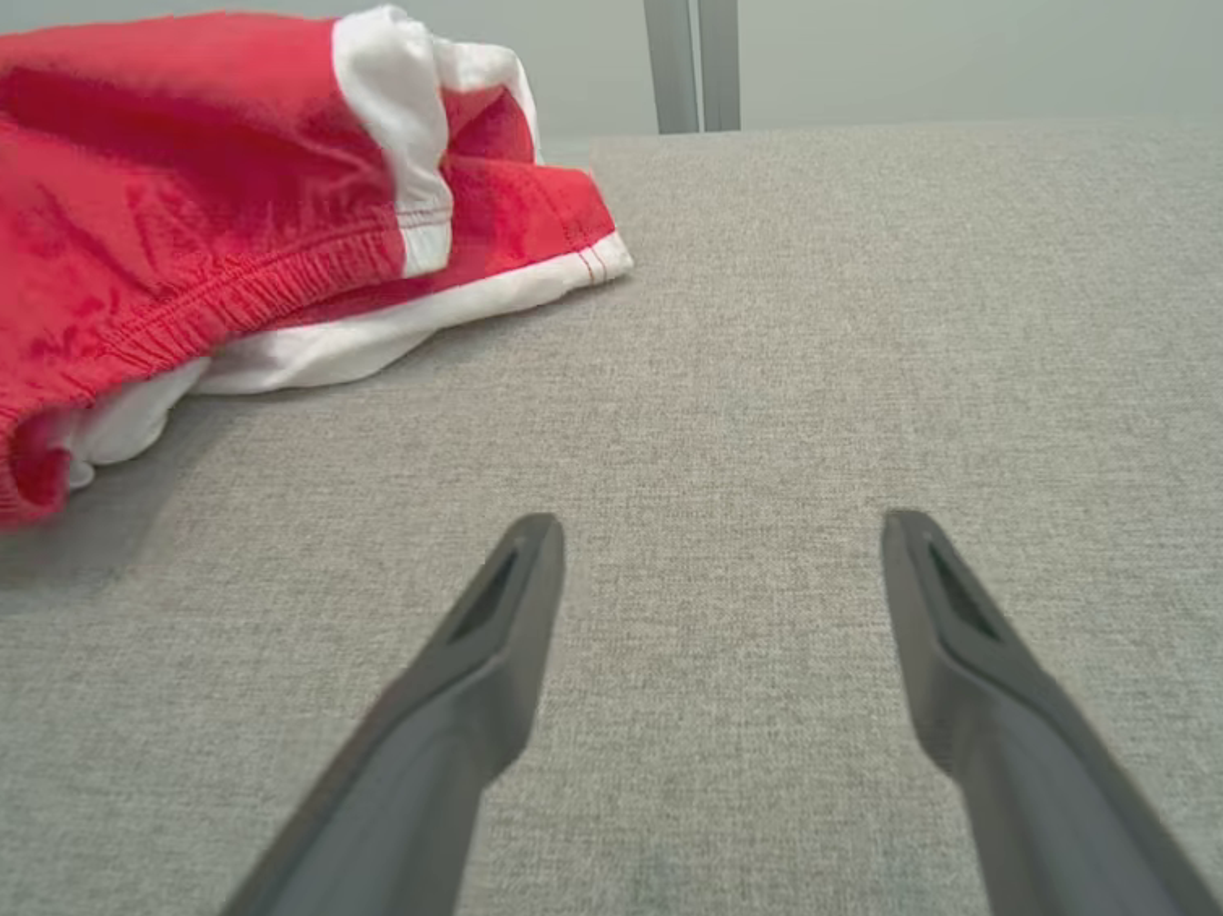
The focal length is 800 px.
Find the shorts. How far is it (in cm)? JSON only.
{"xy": [107, 196], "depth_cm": 22.6}
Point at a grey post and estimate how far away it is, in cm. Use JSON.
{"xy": [678, 2], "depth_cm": 65.2}
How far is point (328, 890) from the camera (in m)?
0.061
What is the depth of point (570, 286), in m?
0.281
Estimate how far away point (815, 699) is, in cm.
17.5
